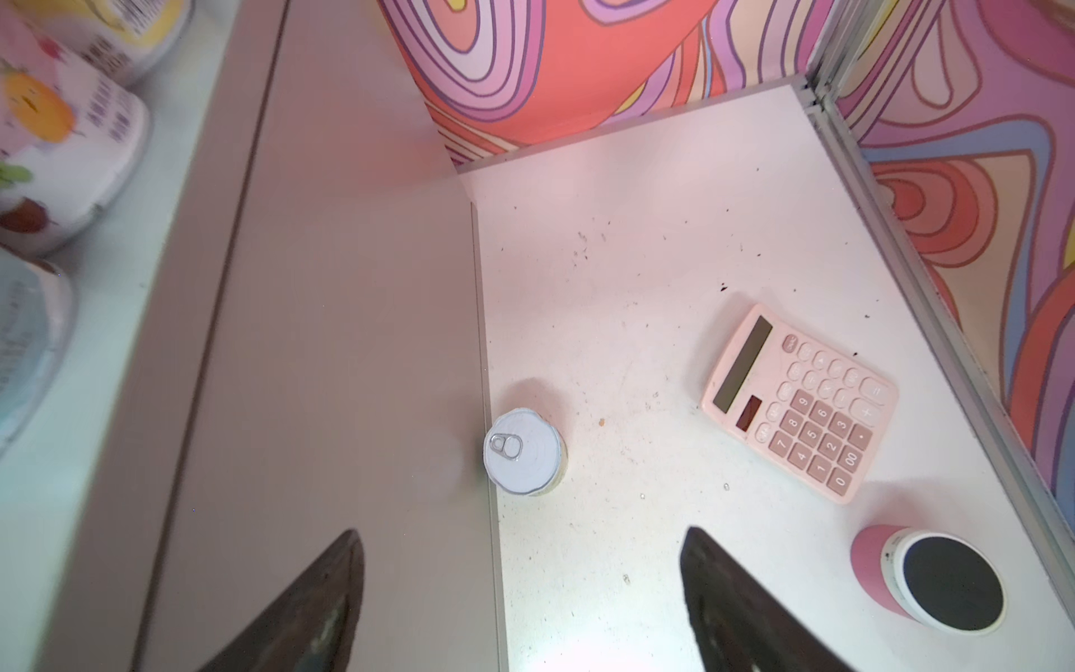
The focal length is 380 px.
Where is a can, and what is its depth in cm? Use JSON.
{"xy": [524, 453], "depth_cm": 35.4}
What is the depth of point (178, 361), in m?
0.11
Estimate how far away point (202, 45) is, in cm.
15.7
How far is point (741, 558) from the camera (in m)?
0.34
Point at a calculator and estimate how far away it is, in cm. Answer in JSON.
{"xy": [793, 397], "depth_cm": 35.2}
